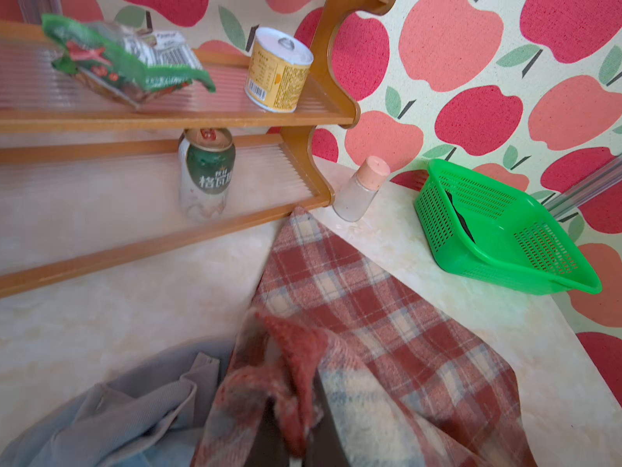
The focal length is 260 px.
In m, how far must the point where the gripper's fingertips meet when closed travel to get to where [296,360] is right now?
0.008

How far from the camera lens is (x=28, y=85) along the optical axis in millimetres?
198

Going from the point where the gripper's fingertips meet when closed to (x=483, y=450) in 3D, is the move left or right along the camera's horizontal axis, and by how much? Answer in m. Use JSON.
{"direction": "right", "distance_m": 0.213}

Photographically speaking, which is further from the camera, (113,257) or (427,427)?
(427,427)

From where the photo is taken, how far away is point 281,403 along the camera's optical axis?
0.073m

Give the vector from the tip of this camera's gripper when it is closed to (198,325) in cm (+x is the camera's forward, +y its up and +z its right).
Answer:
(20.3, -5.1, -12.7)

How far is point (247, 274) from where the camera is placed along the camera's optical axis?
0.360 metres

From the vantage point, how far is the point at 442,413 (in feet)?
1.111

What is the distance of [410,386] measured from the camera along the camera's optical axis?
0.348m

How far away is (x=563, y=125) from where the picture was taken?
609mm

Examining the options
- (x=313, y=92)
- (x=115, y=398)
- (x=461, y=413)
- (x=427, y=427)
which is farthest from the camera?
(x=313, y=92)

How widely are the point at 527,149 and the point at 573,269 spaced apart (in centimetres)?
27.0

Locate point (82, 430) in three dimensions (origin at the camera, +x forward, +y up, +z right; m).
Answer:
(0.151, -0.111, -0.139)

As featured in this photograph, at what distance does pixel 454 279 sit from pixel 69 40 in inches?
24.45

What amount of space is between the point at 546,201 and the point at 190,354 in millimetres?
947

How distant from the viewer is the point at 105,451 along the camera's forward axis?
0.478 ft

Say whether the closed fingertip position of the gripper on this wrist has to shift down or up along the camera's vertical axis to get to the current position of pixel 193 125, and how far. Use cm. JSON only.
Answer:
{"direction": "up", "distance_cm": 15.1}

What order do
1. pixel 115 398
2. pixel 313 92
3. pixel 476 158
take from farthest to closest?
pixel 476 158 → pixel 313 92 → pixel 115 398

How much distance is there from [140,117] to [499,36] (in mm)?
603

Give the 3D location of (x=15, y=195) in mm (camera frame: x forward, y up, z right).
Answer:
(280, 41, -342)

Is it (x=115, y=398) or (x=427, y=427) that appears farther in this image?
(x=427, y=427)

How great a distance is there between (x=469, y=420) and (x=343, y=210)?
0.335 metres

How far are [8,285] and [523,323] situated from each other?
31.17 inches

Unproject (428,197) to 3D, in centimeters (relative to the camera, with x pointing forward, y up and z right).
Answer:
(58.2, 7.5, 25.3)

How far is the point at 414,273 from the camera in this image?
506mm

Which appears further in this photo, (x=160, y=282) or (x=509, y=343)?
(x=509, y=343)

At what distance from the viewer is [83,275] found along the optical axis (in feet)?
0.900
